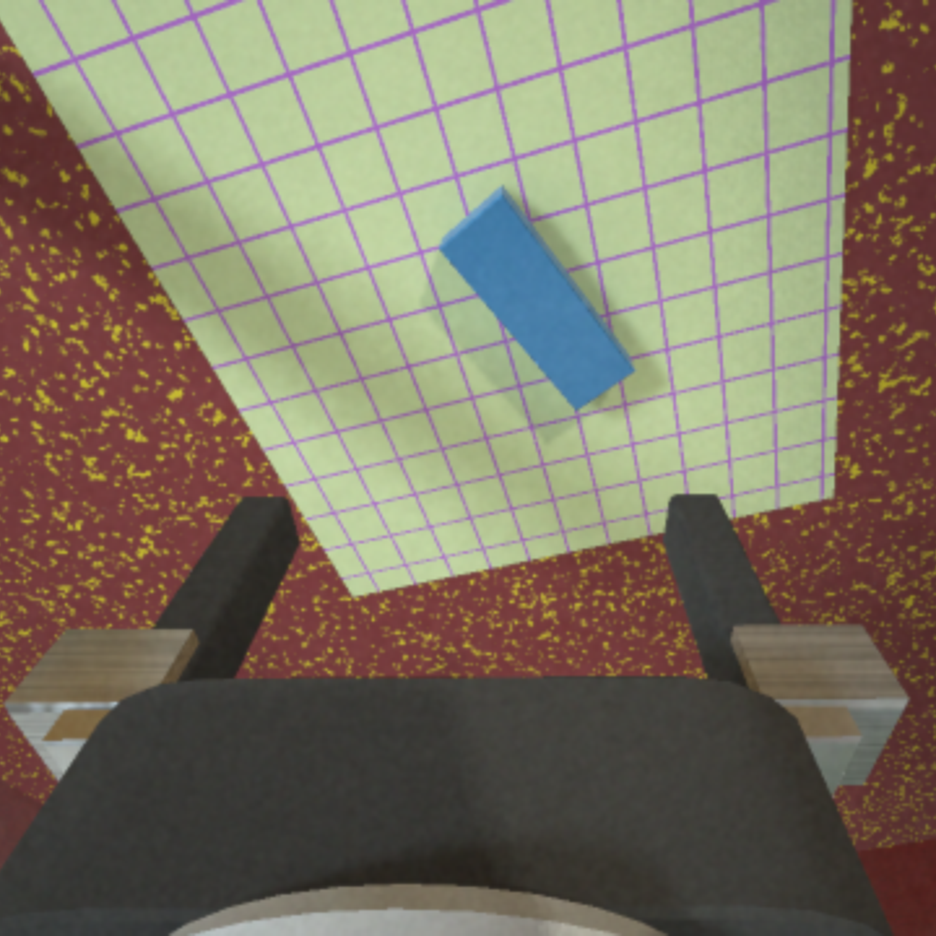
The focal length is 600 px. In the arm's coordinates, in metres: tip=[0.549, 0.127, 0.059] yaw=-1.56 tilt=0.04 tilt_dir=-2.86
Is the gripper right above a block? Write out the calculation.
Block: at (536, 300)
Spot straight below the gripper: (493, 328)
Gap right in the image ≈ 0.017 m
Gap up in the image ≈ 0.019 m
Image right, in the arm's axes = (cos(yaw), sin(yaw)) = (cos(-1.56), sin(-1.56)) = (0.011, -1.000)
Image up, in the arm's axes = (-sin(yaw), cos(yaw)) = (1.000, 0.011)
Move = gap right × image right + gap up × image up = 0.017 × (0.011, -1.000) + 0.019 × (1.000, 0.011) = (0.019, -0.017) m
Target = tip + move = (0.549, 0.127) + (0.019, -0.017) = (0.568, 0.110) m
Length of the move = √(0.019² + (-0.017)²) = 0.025 m
Lined up (within 0.02 m)? 0.025 ≥ 0.02, so no
